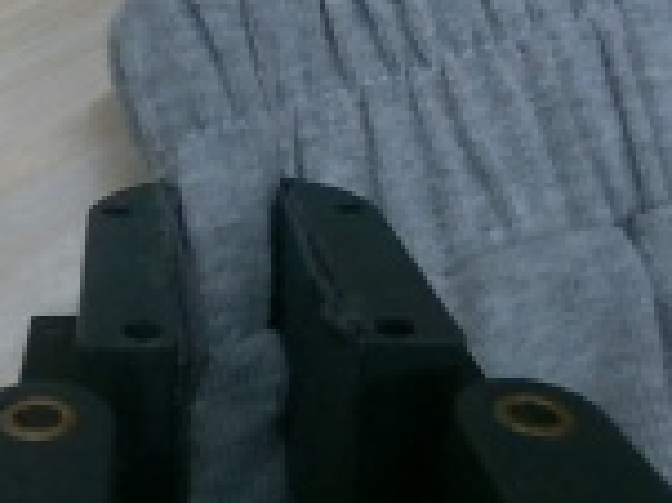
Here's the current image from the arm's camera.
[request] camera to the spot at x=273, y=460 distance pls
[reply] 9.5 cm.
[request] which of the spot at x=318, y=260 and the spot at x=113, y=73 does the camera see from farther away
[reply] The spot at x=113, y=73.
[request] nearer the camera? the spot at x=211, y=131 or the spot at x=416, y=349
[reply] The spot at x=416, y=349.
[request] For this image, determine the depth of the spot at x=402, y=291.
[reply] 8.6 cm.
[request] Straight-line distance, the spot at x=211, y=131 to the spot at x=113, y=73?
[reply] 1.5 cm.
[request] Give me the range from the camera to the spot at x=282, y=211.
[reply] 10.0 cm.
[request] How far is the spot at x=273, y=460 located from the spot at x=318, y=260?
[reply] 2.0 cm.
